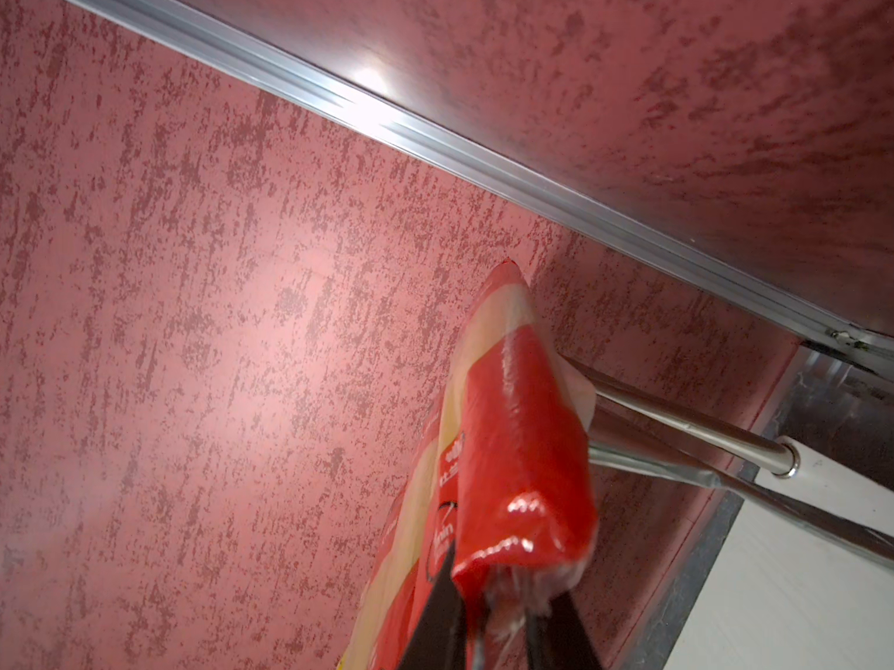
**Question:** Is the fingertip distance to the wide red short-pasta bag located at (501, 575) shorter than 2 inches? Reply YES or NO.
**Answer:** YES

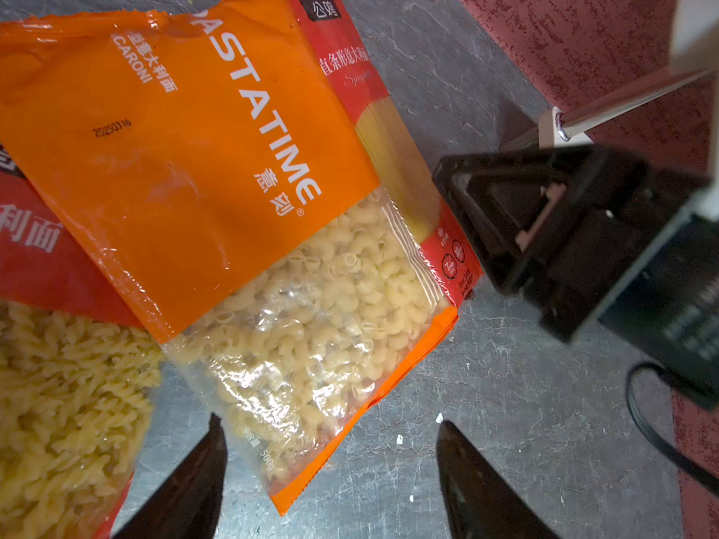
**Question:** Is the fingertip distance to the orange short-pasta pack located at (183, 130) shorter than 8.4 inches? Reply YES or NO.
**Answer:** YES

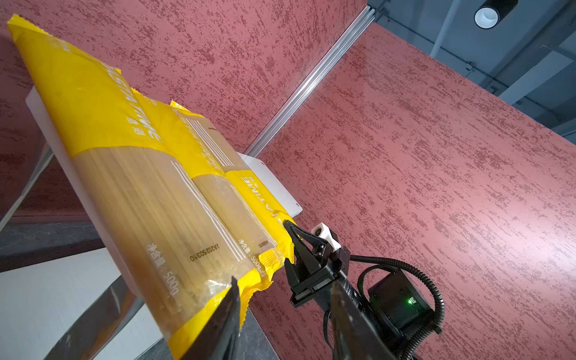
**Question:** Is the fingertip distance to the yellow spaghetti pack located at (187, 216) shorter than 2.1 inches? Reply YES or NO.
**Answer:** NO

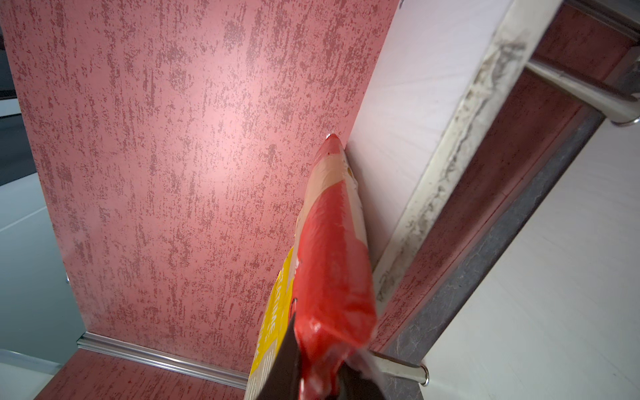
**Question:** Is the fingertip distance to the red spaghetti pack located at (334, 302) shorter than 2.9 inches? Reply YES or NO.
**Answer:** YES

